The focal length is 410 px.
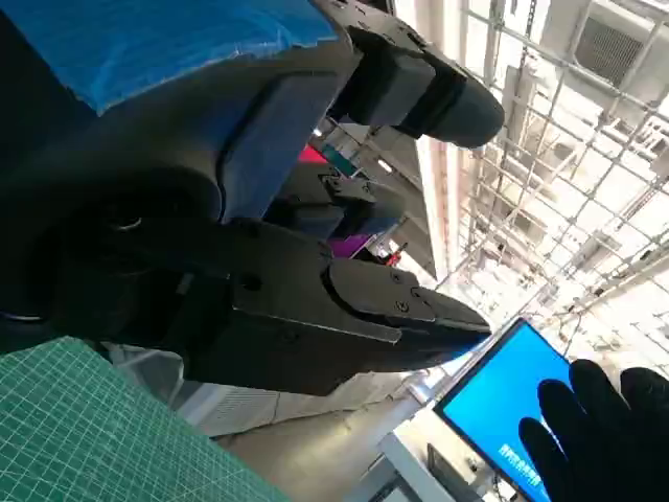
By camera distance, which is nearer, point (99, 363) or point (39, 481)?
point (39, 481)

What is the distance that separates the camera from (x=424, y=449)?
105.2cm

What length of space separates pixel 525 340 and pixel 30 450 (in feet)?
3.489

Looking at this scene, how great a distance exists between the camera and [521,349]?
105.8 cm

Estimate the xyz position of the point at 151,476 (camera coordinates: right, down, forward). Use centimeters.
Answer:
(-14.6, 17.9, 32.7)

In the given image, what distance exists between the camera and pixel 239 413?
1.651m

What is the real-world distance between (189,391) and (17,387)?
3.914 feet

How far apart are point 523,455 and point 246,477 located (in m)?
0.865

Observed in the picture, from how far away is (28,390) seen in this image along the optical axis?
11.62 inches

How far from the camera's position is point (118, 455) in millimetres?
316

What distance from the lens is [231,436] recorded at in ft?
5.682

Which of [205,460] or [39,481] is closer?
[39,481]

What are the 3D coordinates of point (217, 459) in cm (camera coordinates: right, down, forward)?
(-11.8, 21.2, 41.9)

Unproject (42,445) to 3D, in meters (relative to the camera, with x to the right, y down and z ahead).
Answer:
(-0.194, 0.127, 0.270)

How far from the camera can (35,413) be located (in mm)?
285

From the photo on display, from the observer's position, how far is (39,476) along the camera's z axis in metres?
0.252

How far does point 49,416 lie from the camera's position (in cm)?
29.2

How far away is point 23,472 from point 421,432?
1075 mm

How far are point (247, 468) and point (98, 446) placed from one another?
19.0 centimetres

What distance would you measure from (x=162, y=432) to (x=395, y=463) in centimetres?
72.0
